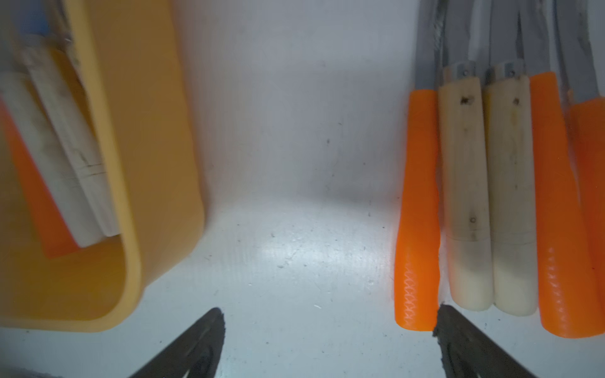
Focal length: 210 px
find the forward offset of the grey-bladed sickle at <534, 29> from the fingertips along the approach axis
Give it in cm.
7.3 centimetres.
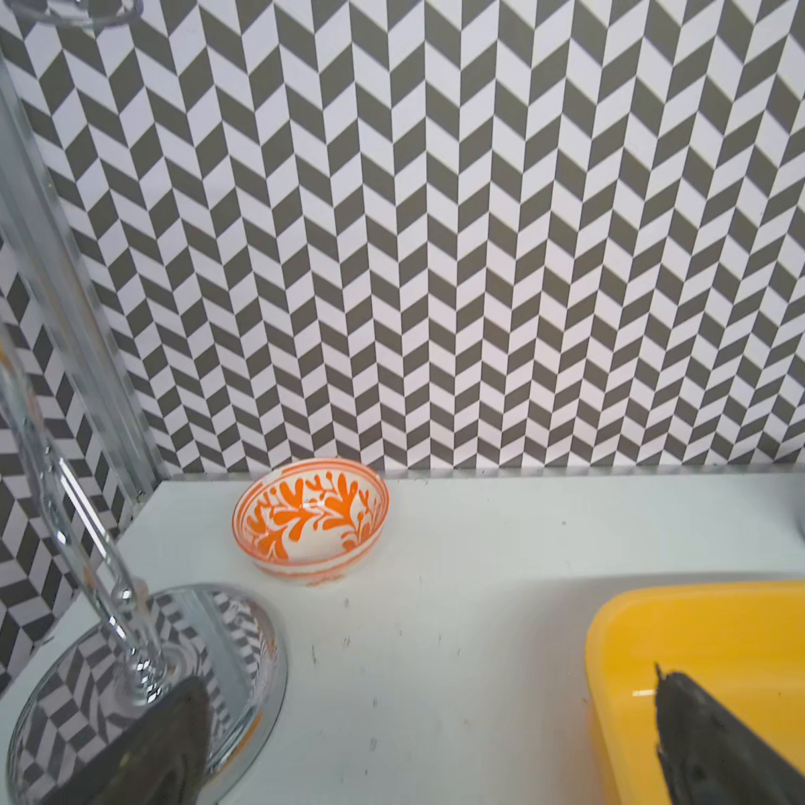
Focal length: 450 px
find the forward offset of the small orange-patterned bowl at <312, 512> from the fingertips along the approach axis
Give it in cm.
25.0 centimetres.
